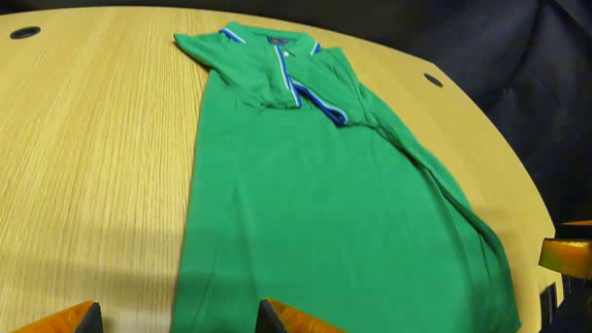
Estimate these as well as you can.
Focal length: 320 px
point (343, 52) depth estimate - 50.7 centimeters
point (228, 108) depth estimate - 29.4 centimeters
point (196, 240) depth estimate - 18.1 centimeters
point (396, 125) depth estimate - 36.7 centimeters
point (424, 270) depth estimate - 23.0 centimeters
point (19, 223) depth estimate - 14.2 centimeters
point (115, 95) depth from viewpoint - 27.3 centimeters
